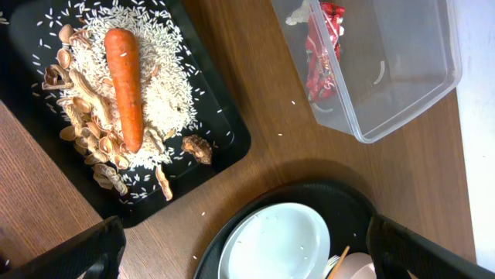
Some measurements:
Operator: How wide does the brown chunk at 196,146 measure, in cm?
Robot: 2.4 centimetres.
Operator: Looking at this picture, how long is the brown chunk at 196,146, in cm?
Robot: 4.1 centimetres.
